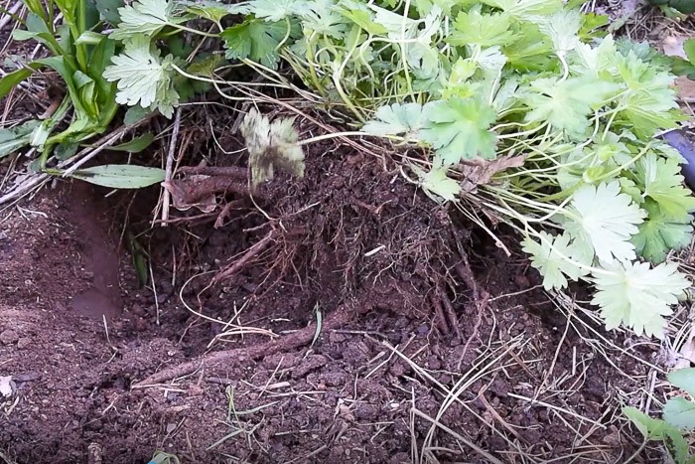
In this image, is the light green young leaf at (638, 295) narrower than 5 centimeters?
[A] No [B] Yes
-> A
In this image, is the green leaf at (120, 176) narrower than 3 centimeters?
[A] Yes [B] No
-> A
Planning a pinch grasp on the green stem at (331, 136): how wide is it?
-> 0.3 centimeters.
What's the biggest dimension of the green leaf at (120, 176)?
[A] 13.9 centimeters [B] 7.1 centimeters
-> B
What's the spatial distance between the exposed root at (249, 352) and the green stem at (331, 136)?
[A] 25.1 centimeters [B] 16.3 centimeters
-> B
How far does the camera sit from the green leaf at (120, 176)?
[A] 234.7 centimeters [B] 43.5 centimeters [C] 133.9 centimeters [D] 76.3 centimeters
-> D
